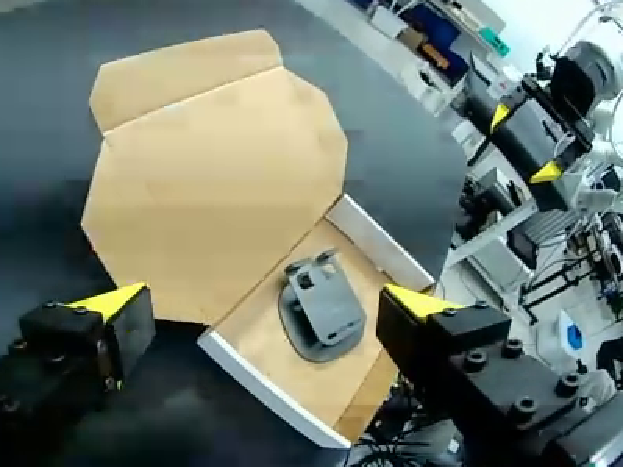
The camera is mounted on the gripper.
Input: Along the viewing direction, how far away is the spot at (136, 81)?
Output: 16.2 centimetres.
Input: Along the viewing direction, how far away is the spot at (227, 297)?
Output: 21.6 centimetres.
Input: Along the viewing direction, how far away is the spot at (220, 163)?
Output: 21.7 centimetres.
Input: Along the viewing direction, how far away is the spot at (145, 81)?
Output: 16.8 centimetres.
